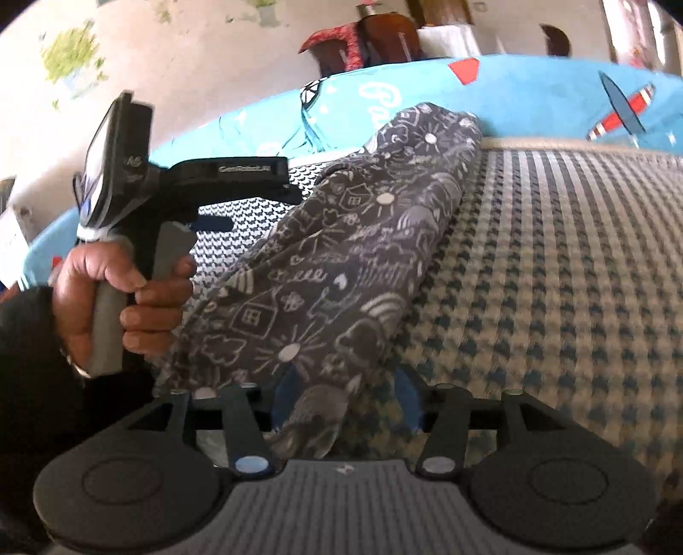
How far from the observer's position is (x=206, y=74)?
4.220 ft

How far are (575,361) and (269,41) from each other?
7.072 feet

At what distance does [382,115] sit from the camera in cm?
54.0

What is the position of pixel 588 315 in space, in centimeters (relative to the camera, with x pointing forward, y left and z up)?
(18.9, -18.4, -1.5)

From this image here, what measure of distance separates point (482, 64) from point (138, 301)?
613 mm

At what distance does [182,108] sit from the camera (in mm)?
1268

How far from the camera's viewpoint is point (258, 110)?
647 millimetres

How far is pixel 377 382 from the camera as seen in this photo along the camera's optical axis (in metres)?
0.213

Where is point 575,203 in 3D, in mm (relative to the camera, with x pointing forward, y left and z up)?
(287, -269, 108)

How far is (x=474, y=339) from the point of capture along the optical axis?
0.703 ft

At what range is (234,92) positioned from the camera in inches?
56.48

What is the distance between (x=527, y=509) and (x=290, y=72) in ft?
7.159

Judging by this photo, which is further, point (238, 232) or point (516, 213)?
point (238, 232)

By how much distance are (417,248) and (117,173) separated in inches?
8.81

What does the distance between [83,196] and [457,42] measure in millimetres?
2053

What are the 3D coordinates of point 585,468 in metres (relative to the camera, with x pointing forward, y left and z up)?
(0.044, -0.050, -0.035)

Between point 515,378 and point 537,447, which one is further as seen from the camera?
point 515,378

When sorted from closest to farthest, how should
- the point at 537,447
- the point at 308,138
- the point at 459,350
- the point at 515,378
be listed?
the point at 537,447, the point at 515,378, the point at 459,350, the point at 308,138

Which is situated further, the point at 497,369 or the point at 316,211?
the point at 316,211

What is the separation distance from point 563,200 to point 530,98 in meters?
0.263

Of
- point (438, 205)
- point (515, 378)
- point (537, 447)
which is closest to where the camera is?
point (537, 447)

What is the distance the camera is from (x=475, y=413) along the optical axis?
8.1cm

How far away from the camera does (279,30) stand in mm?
1473
